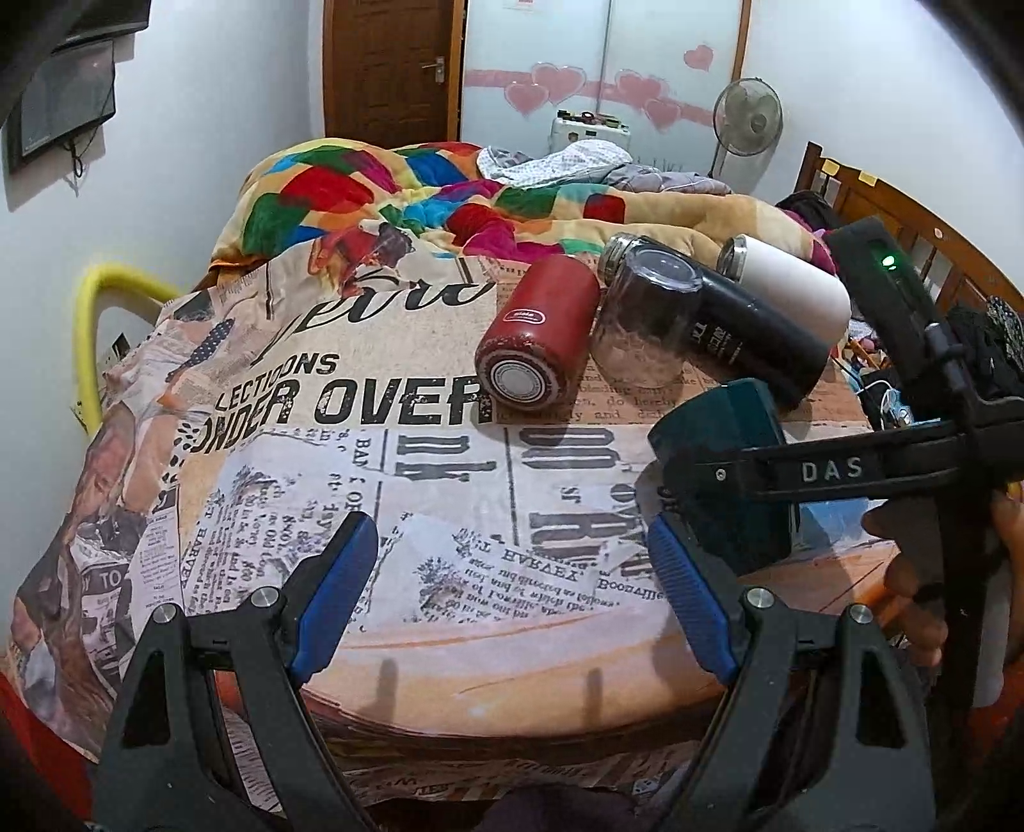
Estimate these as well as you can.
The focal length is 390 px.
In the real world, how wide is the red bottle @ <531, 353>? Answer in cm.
5.6 cm
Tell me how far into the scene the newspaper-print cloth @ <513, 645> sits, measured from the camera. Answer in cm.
15.4 cm
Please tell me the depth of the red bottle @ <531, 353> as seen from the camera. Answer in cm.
20.0 cm
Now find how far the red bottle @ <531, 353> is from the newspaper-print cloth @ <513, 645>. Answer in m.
0.142 m
